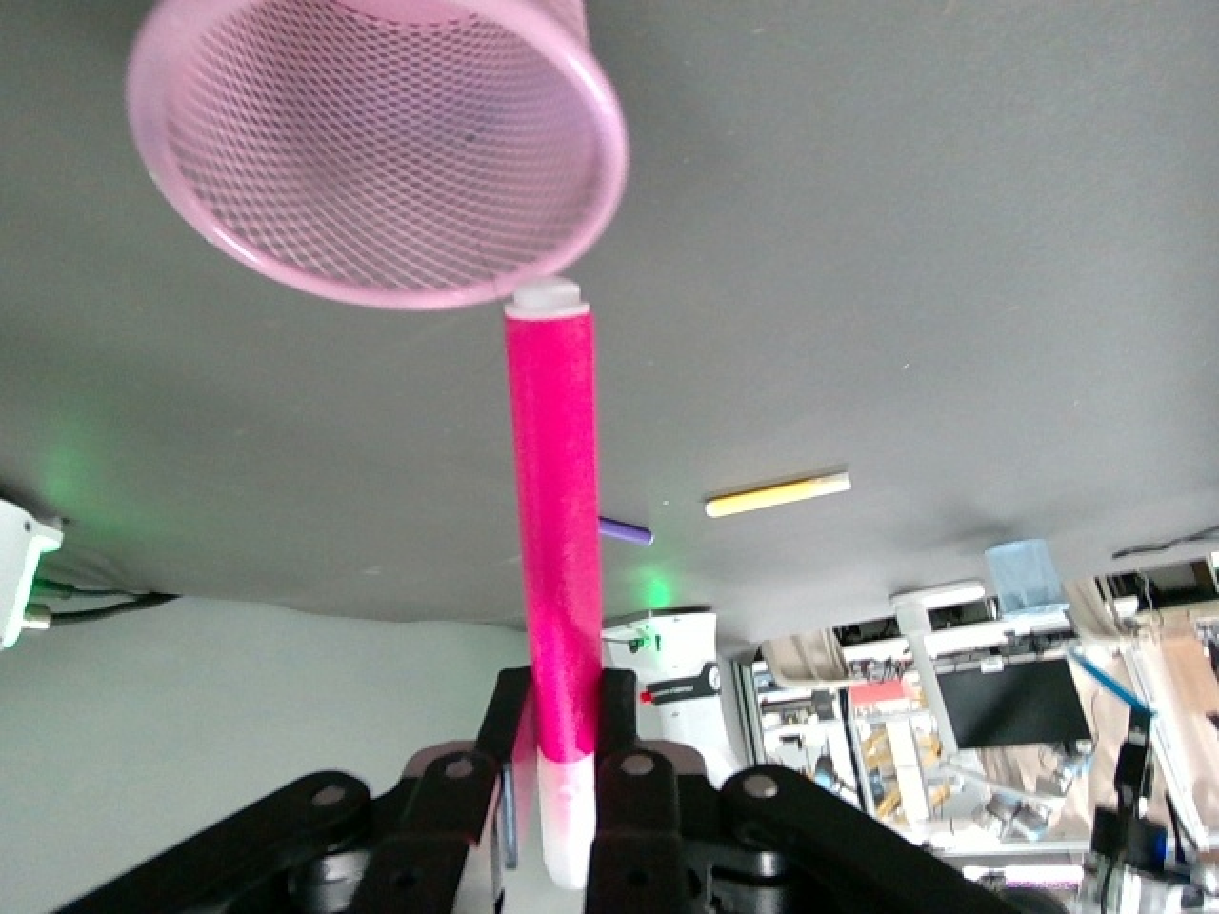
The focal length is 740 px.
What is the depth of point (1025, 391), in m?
0.514
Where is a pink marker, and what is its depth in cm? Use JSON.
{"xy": [547, 322], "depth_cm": 12.0}
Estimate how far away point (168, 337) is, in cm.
34.2
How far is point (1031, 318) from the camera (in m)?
0.419
